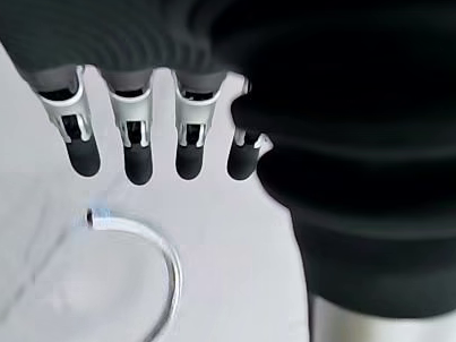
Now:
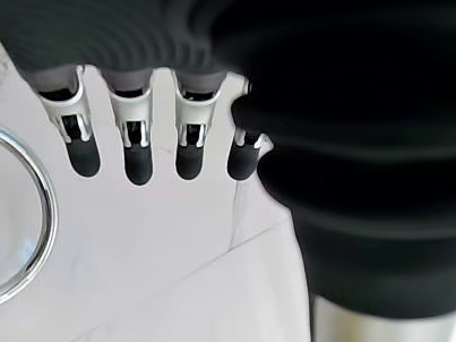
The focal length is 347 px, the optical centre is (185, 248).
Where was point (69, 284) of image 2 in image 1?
[172, 339]
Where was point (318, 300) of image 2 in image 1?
on the gripper
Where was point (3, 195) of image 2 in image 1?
[127, 257]
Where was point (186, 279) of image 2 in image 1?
[276, 335]
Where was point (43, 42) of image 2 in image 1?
on the gripper
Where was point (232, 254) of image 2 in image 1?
hidden
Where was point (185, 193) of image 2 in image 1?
[286, 251]
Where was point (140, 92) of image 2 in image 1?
on the gripper
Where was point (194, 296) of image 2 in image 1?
out of view
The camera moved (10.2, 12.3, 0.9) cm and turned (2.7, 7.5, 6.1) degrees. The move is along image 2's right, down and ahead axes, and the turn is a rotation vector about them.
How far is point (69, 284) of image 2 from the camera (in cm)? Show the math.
Match in image 1: (172, 339)
Lens distortion: small
With the camera's turn undone = (172, 339) rotated by (-2.7, -7.5, -6.1) degrees = (137, 361)
Disparity in y = 361 - 284 = 77 px
Pixels from centre = 361 - 248 = 113 px
Depth = (focal length * move down - pixels from centre * move ahead) / disparity = (347 * 12.3 - 113 * 0.9) / 77 = (4268.1 - 101.7) / 77 = 4166.4 / 77 = 54.1 cm
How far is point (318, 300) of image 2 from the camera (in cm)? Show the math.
Match in image 1: it moves with the camera, so can't triangulate
Depth by eye ≈ 6.5 cm
